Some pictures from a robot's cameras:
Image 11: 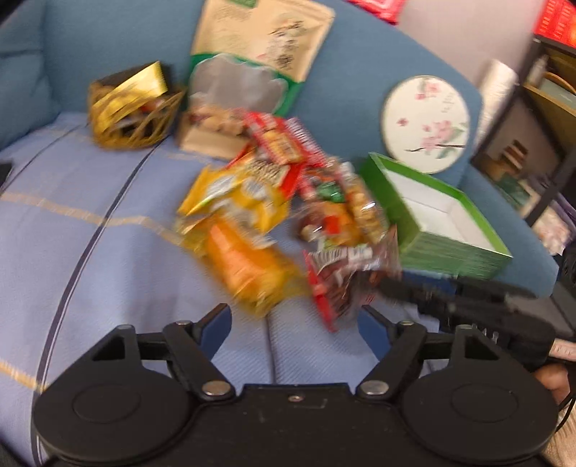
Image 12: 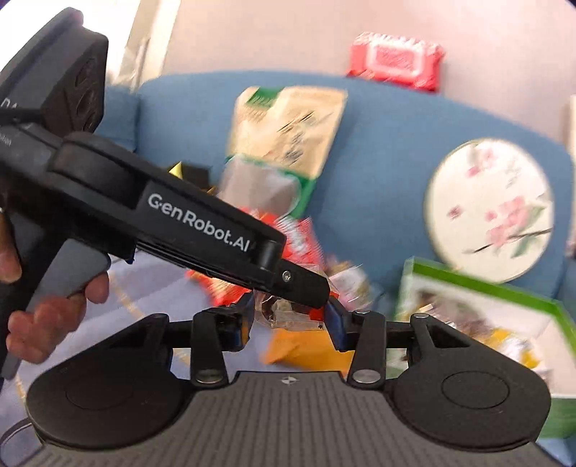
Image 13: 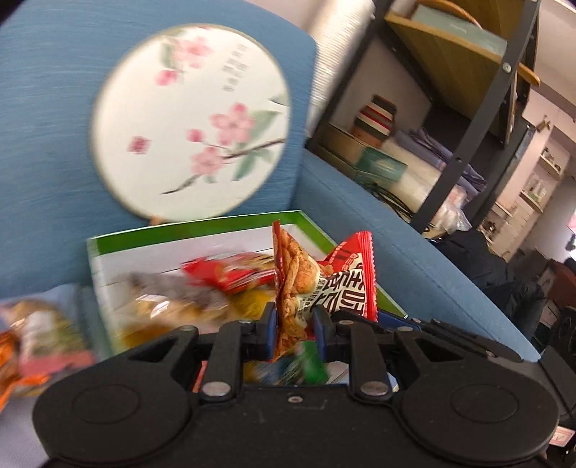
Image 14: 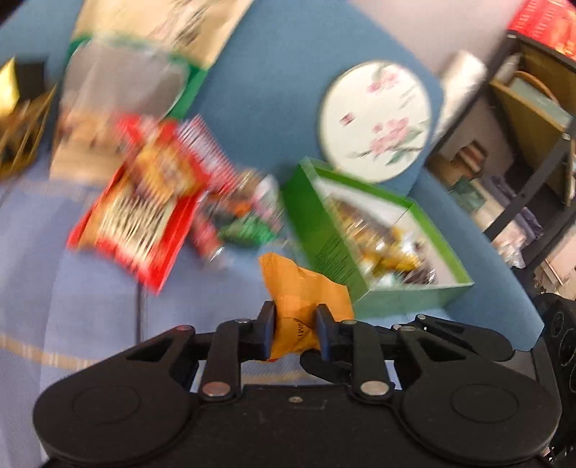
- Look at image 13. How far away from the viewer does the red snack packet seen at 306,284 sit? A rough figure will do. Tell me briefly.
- Estimated at 146 mm.
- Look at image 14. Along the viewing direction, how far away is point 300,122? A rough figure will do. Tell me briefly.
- Roughly 344 mm from the viewpoint.
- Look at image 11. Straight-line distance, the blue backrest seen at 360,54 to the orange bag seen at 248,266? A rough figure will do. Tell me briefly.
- 428 mm
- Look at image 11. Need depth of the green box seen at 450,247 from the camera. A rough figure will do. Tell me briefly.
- Roughly 337 mm from the viewpoint.
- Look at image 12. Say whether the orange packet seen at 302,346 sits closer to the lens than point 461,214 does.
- yes
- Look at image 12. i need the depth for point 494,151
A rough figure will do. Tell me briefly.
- Point 494,151 sits about 280 mm away.
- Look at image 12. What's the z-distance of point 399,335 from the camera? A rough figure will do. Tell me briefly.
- About 85 mm.
